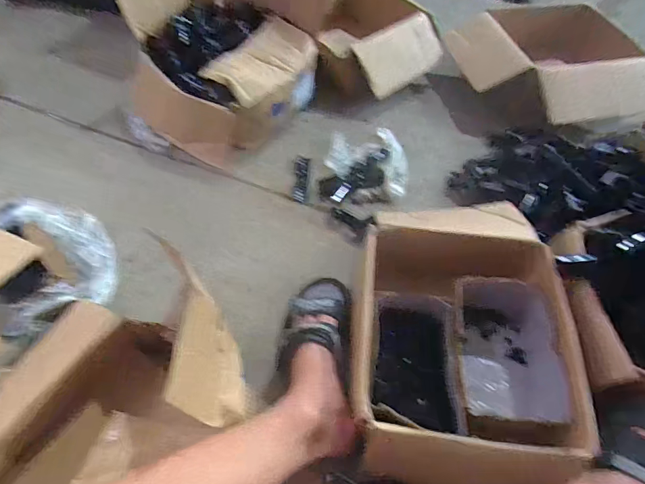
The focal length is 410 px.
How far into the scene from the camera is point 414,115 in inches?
39.75

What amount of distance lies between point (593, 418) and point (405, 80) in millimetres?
861

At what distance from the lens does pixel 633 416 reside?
575 mm

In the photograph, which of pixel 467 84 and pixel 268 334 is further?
pixel 467 84

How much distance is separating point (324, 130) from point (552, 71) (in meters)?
0.586

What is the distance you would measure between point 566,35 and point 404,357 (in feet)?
3.761

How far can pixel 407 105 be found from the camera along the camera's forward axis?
3.377 ft

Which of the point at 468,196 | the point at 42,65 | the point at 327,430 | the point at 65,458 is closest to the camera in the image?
the point at 327,430

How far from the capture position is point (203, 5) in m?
1.033

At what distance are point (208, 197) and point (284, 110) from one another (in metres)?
0.268

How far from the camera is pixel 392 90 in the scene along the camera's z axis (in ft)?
3.437

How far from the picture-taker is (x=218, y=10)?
1027 mm

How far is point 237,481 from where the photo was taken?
446mm

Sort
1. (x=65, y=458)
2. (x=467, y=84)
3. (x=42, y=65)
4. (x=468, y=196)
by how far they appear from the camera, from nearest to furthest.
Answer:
1. (x=65, y=458)
2. (x=468, y=196)
3. (x=467, y=84)
4. (x=42, y=65)

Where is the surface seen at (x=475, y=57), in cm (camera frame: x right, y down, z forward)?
(39.4, -47.6, 104.8)

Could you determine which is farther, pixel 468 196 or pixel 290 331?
pixel 468 196

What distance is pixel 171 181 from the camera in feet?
2.919

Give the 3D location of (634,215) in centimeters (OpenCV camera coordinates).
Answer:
(54.3, -4.6, 70.9)

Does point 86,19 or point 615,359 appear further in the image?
point 86,19

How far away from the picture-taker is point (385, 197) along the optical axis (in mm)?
873

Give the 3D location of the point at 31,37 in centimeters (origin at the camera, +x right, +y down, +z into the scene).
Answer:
(-84.3, -59.2, 117.9)

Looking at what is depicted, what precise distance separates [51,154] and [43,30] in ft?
1.808

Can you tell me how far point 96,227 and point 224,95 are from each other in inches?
14.80
